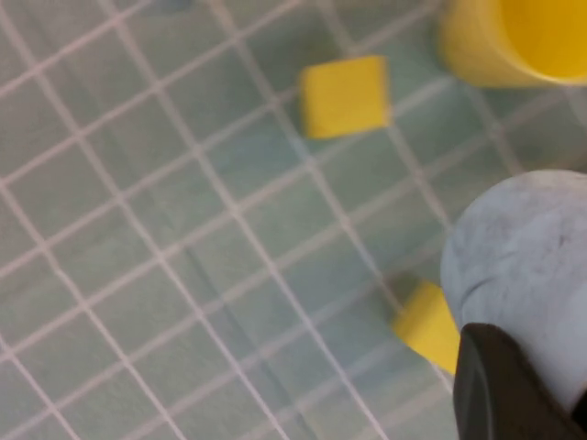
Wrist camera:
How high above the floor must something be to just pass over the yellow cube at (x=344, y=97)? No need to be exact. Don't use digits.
Four centimetres
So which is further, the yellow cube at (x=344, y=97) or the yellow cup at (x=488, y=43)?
The yellow cube
